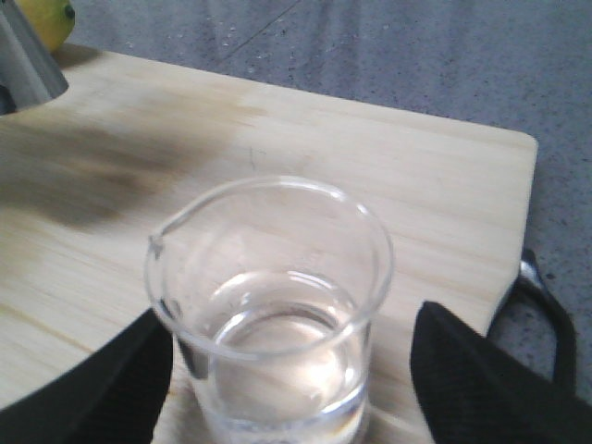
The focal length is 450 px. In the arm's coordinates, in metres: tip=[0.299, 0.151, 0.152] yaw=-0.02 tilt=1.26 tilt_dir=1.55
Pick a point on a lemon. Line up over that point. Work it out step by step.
Lemon: at (50, 18)
Going straight down, the gripper lands at: (302, 357)
Offset right in the picture ≈ -0.150 m
Offset up in the picture ≈ 0.227 m
Picture right, in the arm's axes = (cos(yaw), sin(yaw)) = (cos(-0.02), sin(-0.02)) = (1.000, -0.020)
Picture up, in the arm's axes = (-sin(yaw), cos(yaw)) = (0.020, 1.000)
Move = offset right × picture right + offset up × picture up = -0.150 × (1.000, -0.020) + 0.227 × (0.020, 1.000) = (-0.145, 0.230) m
Goal = tip + move = (0.299, 0.151) + (-0.145, 0.230) = (0.154, 0.381) m
Length of the move = √((-0.145)² + 0.230²) = 0.272 m
Lined up before the move (within 0.02 m)? 0.272 ≥ 0.02, so no
